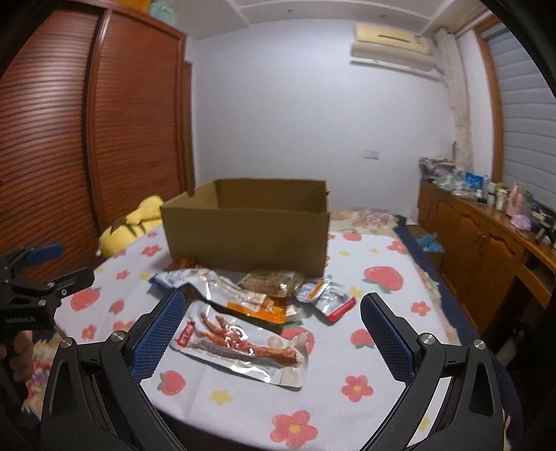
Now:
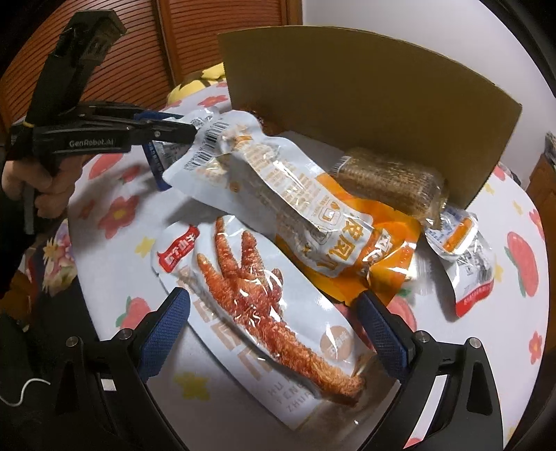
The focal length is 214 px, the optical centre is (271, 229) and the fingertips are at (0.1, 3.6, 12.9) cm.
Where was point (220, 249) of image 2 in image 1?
[209, 325]
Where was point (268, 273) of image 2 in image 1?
[234, 327]
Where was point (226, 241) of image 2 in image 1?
[210, 321]
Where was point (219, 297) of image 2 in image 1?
[219, 342]
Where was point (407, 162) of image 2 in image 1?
[278, 271]
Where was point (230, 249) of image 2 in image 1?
[213, 324]
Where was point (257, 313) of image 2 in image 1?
[237, 342]
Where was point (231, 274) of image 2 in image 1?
[220, 332]
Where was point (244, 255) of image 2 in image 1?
[220, 324]
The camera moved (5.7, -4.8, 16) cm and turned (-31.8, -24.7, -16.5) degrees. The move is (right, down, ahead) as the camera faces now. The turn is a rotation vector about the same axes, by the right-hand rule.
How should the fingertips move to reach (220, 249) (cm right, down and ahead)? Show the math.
Same point in image 1: (209, 325)
Lens distortion: too large to triangulate
Depth by eye ≈ 12.4 cm
Right of the camera = (x - centre x) × depth / focal length = (220 - 271) × 12.4 / 214 = -3.0 cm
Down from the camera = (y - centre y) × depth / focal length = (249 - 229) × 12.4 / 214 = 1.2 cm
Offset = (right, down, depth) - fingertips = (-3.0, 1.2, 12.4) - (0.1, 3.6, 12.9) = (-3.1, -2.4, -0.5) cm
If I closed now, would that point be between the fingertips? no
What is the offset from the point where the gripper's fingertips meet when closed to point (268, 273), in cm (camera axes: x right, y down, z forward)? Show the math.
Same point in image 1: (234, 327)
Lens distortion: too large to triangulate
Depth by eye ≈ 11.5 cm
Right of the camera = (x - centre x) × depth / focal length = (268 - 271) × 11.5 / 214 = -0.2 cm
Down from the camera = (y - centre y) × depth / focal length = (273 - 229) × 11.5 / 214 = 2.4 cm
Offset = (right, down, depth) - fingertips = (-0.2, 2.4, 11.5) - (0.1, 3.6, 12.9) = (-0.3, -1.2, -1.4) cm
If I closed now, would that point be between the fingertips? maybe
